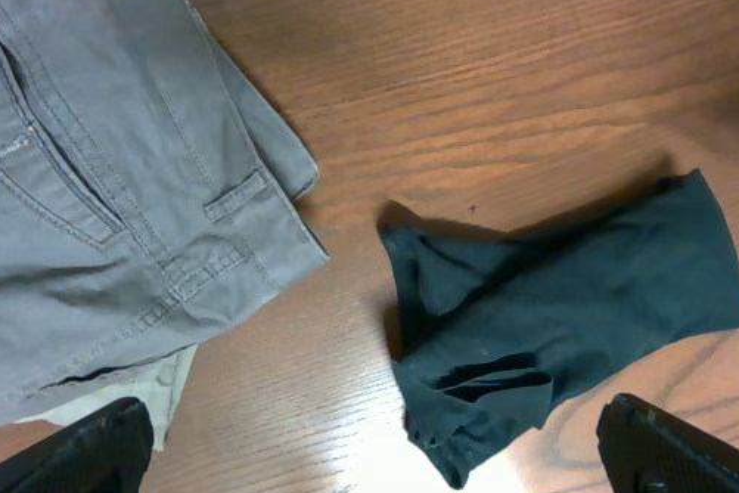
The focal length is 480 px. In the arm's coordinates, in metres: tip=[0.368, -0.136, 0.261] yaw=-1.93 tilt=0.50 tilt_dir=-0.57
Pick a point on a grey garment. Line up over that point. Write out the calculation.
Grey garment: at (105, 164)
Spot straight below the gripper: (333, 308)
Gap right in the picture ≈ -0.129 m
Gap up in the picture ≈ 0.086 m
Picture right, in the arm's axes = (cos(yaw), sin(yaw)) = (cos(-1.93), sin(-1.93)) = (-0.352, -0.936)
Picture up, in the arm's axes = (-sin(yaw), cos(yaw)) = (0.936, -0.352)
Move = gap right × picture right + gap up × picture up = -0.129 × (-0.352, -0.936) + 0.086 × (0.936, -0.352) = (0.126, 0.090) m
Goal = tip + move = (0.368, -0.136) + (0.126, 0.090) = (0.494, -0.046) m
Length of the move = √(0.126² + 0.090²) = 0.155 m
Lined up before the move (within 0.02 m)? 0.155 ≥ 0.02, so no
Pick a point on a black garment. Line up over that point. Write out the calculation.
Black garment: at (536, 310)
Spot straight below the gripper: (333, 308)
Gap right in the picture ≈ 0.137 m
Gap up in the picture ≈ 0.003 m
Picture right, in the arm's axes = (cos(yaw), sin(yaw)) = (cos(-1.93), sin(-1.93)) = (-0.352, -0.936)
Picture up, in the arm's axes = (-sin(yaw), cos(yaw)) = (0.936, -0.352)
Move = gap right × picture right + gap up × picture up = 0.137 × (-0.352, -0.936) + 0.003 × (0.936, -0.352) = (-0.045, -0.129) m
Goal = tip + move = (0.368, -0.136) + (-0.045, -0.129) = (0.323, -0.265) m
Length of the move = √((-0.045)² + (-0.129)²) = 0.137 m
Lined up before the move (within 0.02 m)? 0.137 ≥ 0.02, so no
